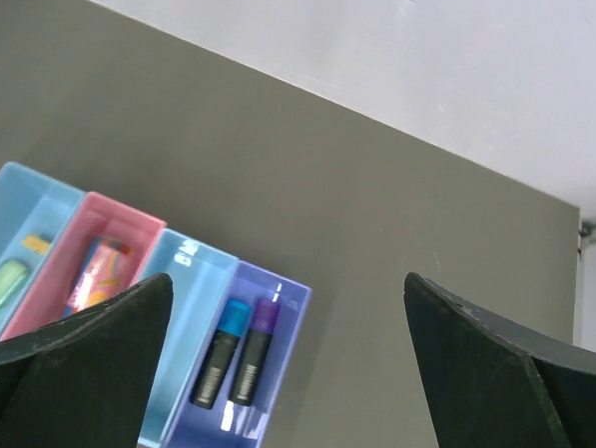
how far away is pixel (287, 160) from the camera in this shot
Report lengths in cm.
48.5
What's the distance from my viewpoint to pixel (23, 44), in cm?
45.2
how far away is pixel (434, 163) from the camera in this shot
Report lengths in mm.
534
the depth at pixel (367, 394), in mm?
426
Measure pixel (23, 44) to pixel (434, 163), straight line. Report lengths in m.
0.529
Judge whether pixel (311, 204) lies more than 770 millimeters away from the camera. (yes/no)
no
